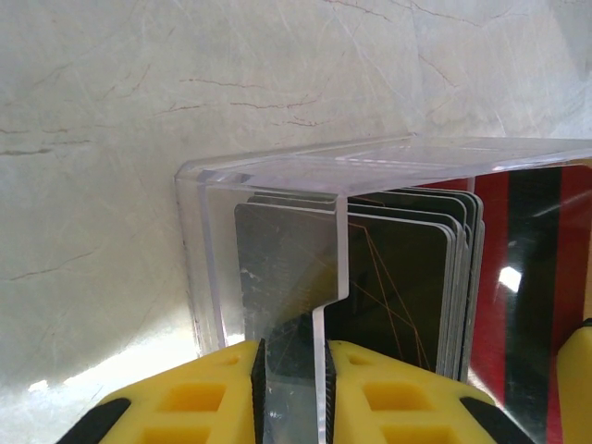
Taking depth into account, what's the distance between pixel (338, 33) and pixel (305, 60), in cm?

Roughly 1.5 cm.

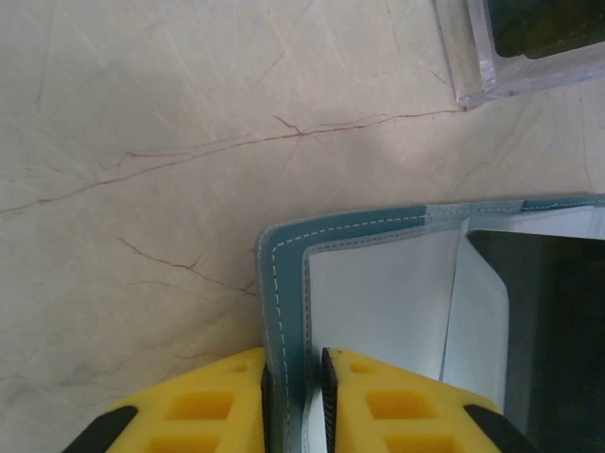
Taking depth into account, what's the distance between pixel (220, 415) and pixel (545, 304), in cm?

Roughly 8.9 cm.

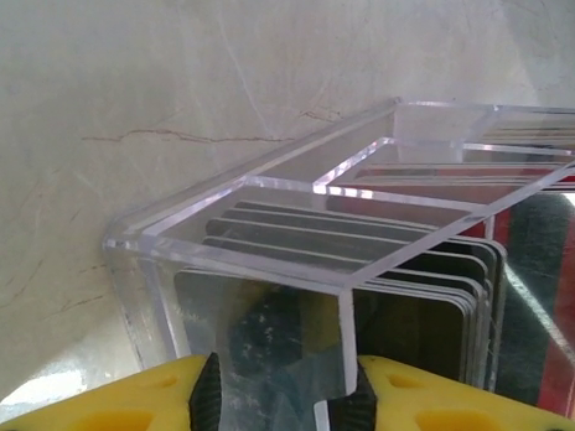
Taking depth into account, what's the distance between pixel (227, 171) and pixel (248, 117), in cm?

Roughly 1.3 cm.

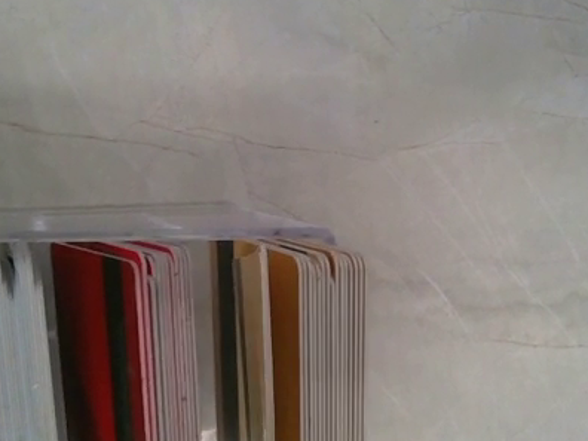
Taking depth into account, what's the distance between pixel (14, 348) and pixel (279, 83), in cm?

Roughly 10.9 cm.

